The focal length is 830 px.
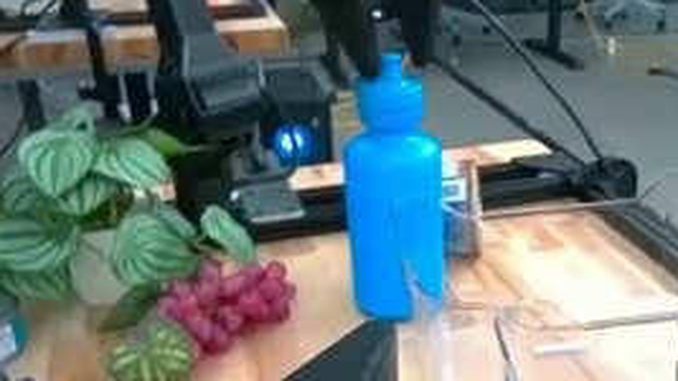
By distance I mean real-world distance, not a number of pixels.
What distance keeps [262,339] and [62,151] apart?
0.648 ft

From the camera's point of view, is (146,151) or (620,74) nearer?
(146,151)

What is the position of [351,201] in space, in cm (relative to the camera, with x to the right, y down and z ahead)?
(1.2, 0.9, 61.8)

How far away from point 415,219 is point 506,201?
24.9 cm

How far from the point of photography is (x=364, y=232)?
61.8 cm

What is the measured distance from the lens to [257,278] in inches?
25.12

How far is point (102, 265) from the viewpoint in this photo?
0.63 meters

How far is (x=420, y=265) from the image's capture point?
62.0 cm

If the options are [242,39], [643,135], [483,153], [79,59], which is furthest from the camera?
[643,135]

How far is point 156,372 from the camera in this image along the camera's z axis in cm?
56.2

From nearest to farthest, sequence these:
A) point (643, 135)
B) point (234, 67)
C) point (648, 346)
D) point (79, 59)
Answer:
1. point (648, 346)
2. point (234, 67)
3. point (79, 59)
4. point (643, 135)

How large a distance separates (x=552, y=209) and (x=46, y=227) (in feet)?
1.50

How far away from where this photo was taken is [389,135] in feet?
1.94

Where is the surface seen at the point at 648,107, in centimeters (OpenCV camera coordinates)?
(156.6, -42.2, 402.8)

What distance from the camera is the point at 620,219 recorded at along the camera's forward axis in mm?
754

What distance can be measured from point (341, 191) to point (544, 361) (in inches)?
13.53

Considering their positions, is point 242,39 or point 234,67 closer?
point 234,67

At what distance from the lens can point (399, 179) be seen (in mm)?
590

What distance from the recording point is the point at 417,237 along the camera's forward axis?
0.61m

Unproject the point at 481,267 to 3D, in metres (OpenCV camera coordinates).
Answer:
(0.124, 0.067, 0.709)

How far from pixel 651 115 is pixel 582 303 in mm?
3592

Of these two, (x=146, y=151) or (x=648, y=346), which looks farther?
(x=146, y=151)

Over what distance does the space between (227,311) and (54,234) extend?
132 mm
